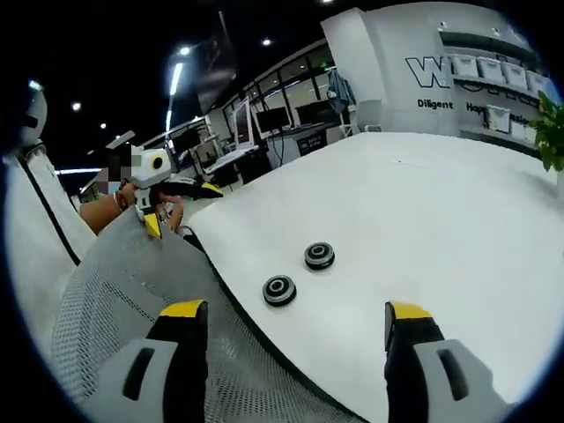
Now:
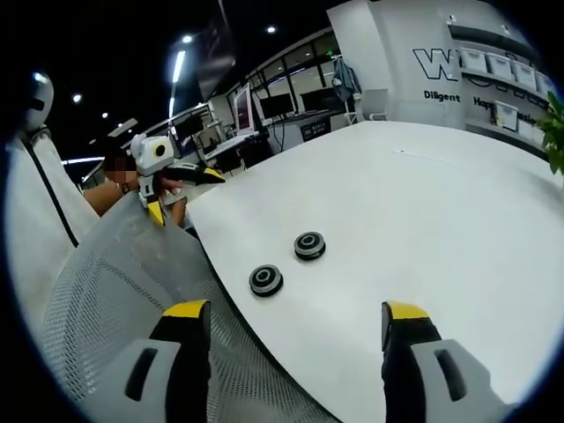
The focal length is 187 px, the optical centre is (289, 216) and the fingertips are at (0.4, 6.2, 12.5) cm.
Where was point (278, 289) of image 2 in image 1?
[292, 299]
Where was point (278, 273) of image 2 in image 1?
[292, 283]
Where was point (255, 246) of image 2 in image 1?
[262, 260]
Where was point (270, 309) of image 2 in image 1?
[285, 319]
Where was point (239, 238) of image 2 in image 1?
[244, 252]
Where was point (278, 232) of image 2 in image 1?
[286, 243]
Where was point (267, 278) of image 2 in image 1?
[281, 288]
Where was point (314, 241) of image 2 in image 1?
[323, 251]
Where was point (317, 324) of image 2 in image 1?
[331, 331]
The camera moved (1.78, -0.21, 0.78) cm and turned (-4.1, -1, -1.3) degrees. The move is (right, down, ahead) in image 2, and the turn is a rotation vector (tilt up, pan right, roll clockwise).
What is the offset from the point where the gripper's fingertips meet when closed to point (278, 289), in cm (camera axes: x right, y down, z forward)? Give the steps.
In image 1: (292, 299)
Lens distortion: too large to triangulate
Depth ≈ 21.8 cm
Right of the camera ≈ -1.4 cm
Down from the camera ≈ 9.0 cm
Offset = (right, down, depth) - fingertips = (-1.4, 9.0, 21.8) - (0.4, 6.2, 12.5) = (-1.8, 2.8, 9.3) cm
Is that point where the fingertips would close? no
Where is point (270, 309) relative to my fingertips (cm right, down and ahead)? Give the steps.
In image 1: (285, 319)
Lens distortion: significant, but it mostly cancels in the depth
Without the rotation = (285, 319) rotated by (4.1, 1, 1.3) degrees = (286, 302)
Parallax in x = 286 - 270 = 16 px
Pixels from centre = 286 - 289 = -3 px
Depth = (focal length * move right - pixels from centre * move ahead) / parallax = (187 * 1.78 - (-3) * 0.78) / 16 = (332.86 - (-2.34)) / 16 = 335.2 / 16 = 20.9 cm
Right of the camera ≈ -2.3 cm
Down from the camera ≈ 11.4 cm
Offset = (right, down, depth) - fingertips = (-2.3, 11.4, 20.9) - (0.4, 6.2, 12.5) = (-2.7, 5.2, 8.4) cm
Is that point where the fingertips would close? no
